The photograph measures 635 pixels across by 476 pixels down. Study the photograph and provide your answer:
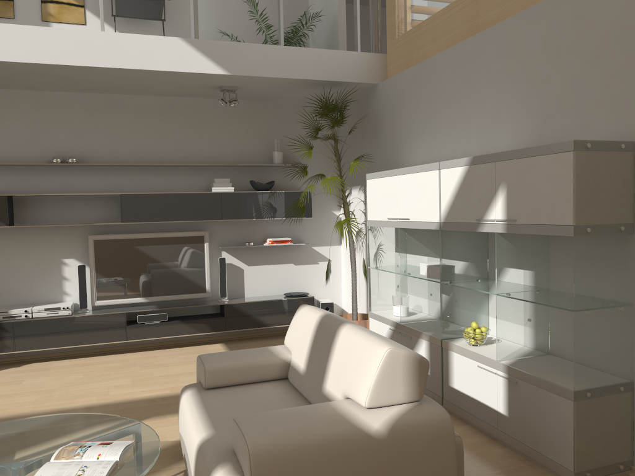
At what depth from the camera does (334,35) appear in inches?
265

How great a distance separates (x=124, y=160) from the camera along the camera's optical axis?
5.79m

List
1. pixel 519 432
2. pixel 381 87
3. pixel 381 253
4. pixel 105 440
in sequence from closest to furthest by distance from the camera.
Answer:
1. pixel 105 440
2. pixel 519 432
3. pixel 381 253
4. pixel 381 87

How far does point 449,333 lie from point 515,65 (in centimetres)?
188

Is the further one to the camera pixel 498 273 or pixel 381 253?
pixel 381 253

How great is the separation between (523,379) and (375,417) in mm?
1227

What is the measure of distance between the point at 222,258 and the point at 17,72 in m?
2.62

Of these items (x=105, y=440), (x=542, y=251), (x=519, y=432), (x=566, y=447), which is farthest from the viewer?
(x=542, y=251)

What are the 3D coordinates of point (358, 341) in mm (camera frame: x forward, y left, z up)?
(2597, -192, -491)

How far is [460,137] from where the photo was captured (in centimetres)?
427

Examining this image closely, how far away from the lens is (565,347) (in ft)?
10.9

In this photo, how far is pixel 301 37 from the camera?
7.35 metres

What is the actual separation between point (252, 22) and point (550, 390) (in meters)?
6.09

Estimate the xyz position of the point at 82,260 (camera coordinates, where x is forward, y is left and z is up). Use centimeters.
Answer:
(570, 243, -23)

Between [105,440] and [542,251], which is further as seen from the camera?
[542,251]

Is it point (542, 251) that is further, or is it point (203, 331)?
point (203, 331)

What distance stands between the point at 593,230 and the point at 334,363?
1.45 m

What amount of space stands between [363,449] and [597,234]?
5.25ft

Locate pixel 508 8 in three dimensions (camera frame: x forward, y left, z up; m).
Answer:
(3.84, -1.33, 1.60)

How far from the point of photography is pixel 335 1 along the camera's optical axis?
666 cm

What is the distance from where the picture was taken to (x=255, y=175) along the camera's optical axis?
6279mm

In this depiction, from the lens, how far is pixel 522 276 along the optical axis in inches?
132

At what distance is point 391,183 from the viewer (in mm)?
4519
